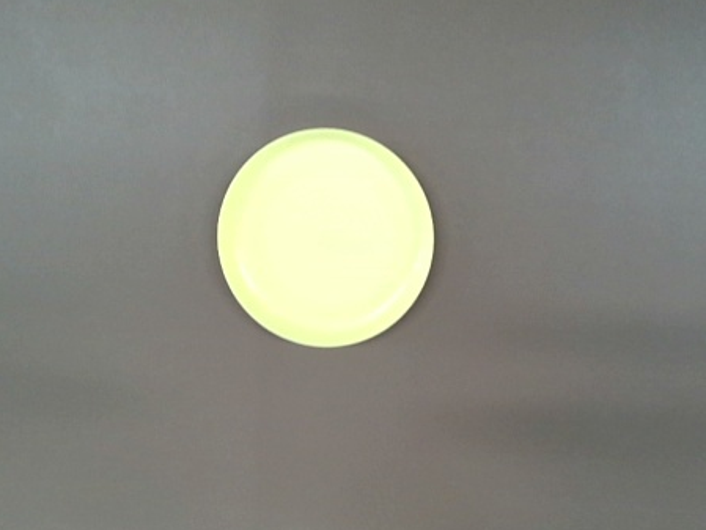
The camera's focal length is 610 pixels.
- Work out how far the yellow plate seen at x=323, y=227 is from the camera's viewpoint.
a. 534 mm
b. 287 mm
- a
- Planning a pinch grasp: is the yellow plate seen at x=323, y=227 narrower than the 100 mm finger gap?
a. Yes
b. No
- b
